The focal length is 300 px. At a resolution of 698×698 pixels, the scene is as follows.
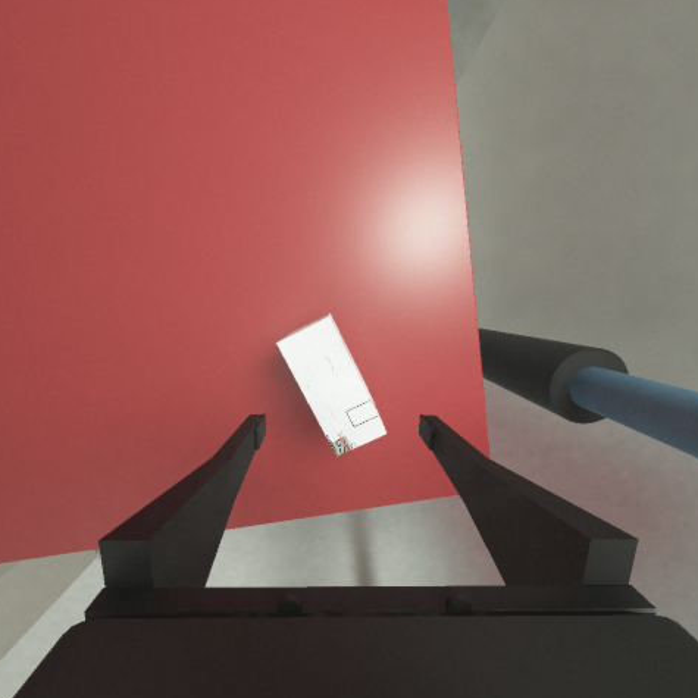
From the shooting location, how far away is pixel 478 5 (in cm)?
114.8

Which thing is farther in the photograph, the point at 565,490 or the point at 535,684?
the point at 565,490

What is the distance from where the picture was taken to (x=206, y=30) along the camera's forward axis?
29.7 centimetres

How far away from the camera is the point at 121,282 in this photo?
327mm

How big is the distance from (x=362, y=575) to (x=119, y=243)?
68.93 inches

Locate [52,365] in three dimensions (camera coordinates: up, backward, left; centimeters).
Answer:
(-2.0, -33.6, 36.4)

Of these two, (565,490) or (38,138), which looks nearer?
(38,138)

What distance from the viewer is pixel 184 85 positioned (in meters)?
0.30

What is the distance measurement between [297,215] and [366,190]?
0.08m

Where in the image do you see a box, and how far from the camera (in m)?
(332, 385), 0.261 m

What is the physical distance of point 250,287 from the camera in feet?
1.11

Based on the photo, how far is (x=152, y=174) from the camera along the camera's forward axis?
0.31 meters

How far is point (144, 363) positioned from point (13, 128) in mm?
281

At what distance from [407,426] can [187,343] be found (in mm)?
287

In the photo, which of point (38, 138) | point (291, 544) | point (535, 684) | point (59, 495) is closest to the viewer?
point (535, 684)

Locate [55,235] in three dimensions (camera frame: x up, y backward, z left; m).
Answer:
(0.128, -0.315, 0.335)

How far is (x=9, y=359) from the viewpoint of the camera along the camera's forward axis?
1.089 feet

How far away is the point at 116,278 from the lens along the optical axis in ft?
1.07
